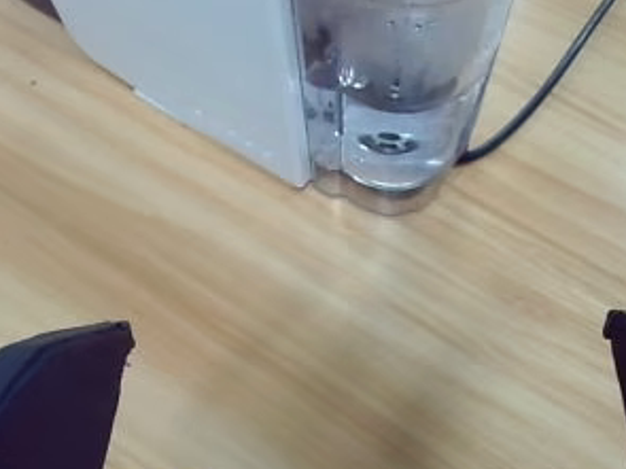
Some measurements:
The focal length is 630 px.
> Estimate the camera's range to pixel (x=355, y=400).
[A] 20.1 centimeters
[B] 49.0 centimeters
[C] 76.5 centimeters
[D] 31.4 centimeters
D
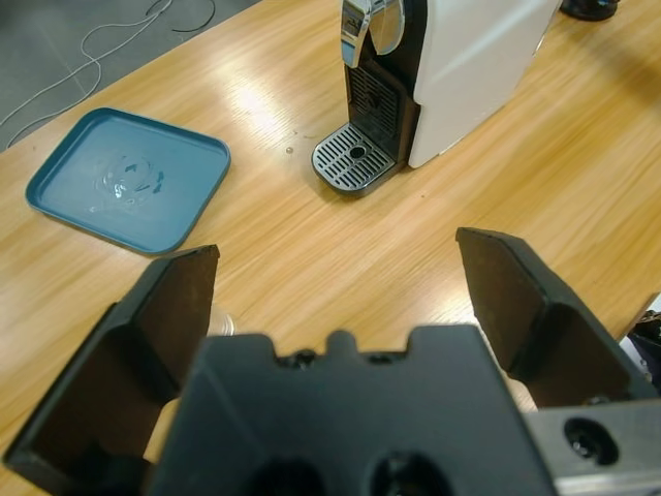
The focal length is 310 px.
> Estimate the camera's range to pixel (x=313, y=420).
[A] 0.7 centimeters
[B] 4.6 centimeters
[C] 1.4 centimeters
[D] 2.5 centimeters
B
